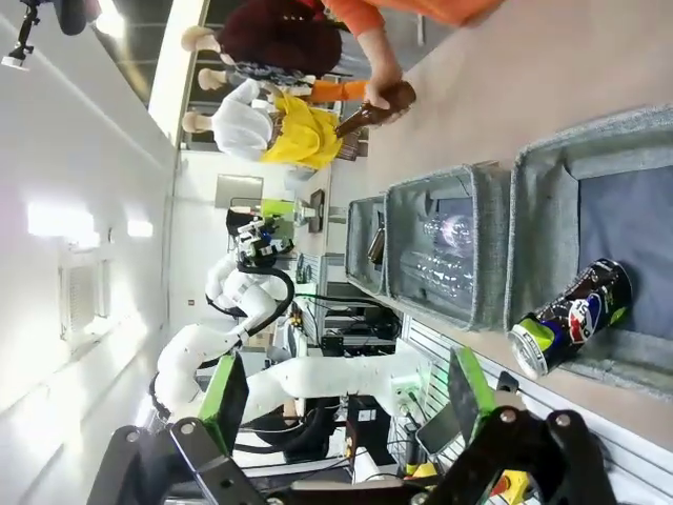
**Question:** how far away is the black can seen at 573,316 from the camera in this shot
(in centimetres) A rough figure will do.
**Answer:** 29

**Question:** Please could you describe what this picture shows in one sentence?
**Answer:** A sideways view from a robot's gripper shows a table with grey fabric bins holding drink containers, a hand holding a brown bottle, white robot arms and several mannequins in a bright room.

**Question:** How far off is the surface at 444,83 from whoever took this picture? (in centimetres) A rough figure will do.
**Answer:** 70

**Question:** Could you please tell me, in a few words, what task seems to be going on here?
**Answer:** Sorting drink containers into bins

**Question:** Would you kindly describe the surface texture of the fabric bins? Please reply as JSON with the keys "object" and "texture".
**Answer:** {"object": "fabric bins", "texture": "woven, mottled grey"}

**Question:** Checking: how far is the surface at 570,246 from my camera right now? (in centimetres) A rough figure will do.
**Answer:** 38

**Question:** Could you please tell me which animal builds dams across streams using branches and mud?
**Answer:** Beavers build dams across streams using branches and mud.

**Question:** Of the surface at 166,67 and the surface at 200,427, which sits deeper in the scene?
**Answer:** surface at 166,67

